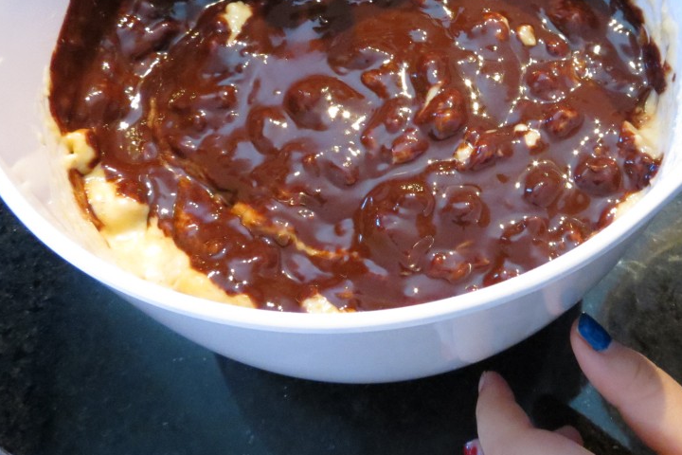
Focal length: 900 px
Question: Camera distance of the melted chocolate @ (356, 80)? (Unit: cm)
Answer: Approximately 30.5 cm.

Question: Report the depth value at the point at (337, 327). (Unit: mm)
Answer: Approximately 190 mm.

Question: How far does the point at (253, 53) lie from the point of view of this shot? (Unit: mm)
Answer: Approximately 311 mm.

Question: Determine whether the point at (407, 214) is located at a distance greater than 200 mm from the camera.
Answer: Yes.

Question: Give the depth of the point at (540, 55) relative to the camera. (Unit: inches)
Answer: Approximately 12.4 in.

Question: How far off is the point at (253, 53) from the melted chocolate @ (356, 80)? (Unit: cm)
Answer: Approximately 3.8 cm.

